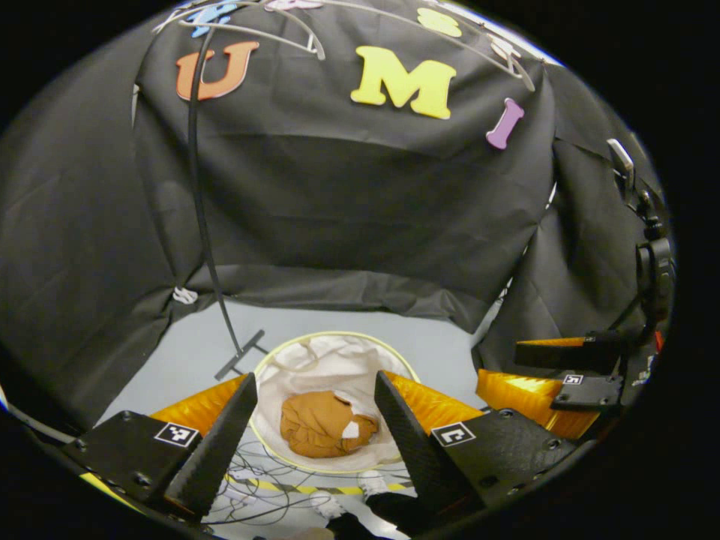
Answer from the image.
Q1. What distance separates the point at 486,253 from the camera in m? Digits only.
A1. 1.012

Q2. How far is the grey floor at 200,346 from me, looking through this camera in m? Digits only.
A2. 0.918

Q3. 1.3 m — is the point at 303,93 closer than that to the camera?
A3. yep

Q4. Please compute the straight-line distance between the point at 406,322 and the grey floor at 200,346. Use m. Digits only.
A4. 1.041

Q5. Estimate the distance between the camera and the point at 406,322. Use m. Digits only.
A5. 1.217

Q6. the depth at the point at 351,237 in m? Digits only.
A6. 0.954

